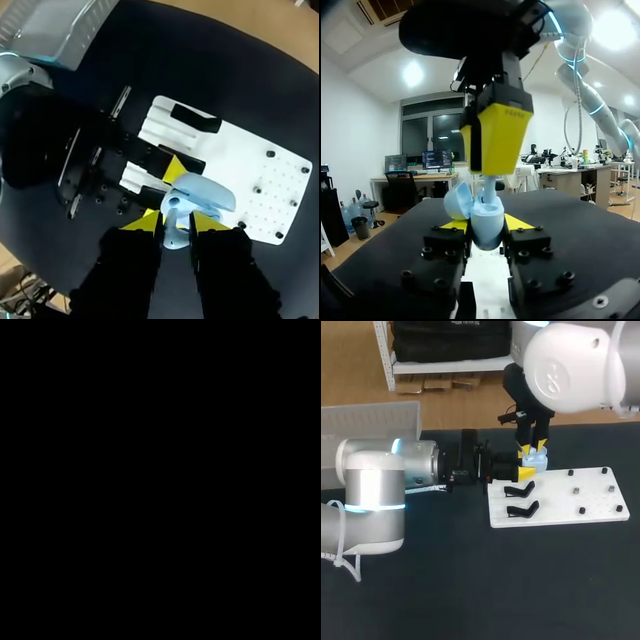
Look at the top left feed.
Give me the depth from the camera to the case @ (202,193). Around 0.123 meters
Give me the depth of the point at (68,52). Around 0.239 meters
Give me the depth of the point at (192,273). Around 0.277 meters
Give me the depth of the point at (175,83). Around 0.272 meters
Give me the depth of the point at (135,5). Around 0.277 meters
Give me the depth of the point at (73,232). Around 0.293 meters
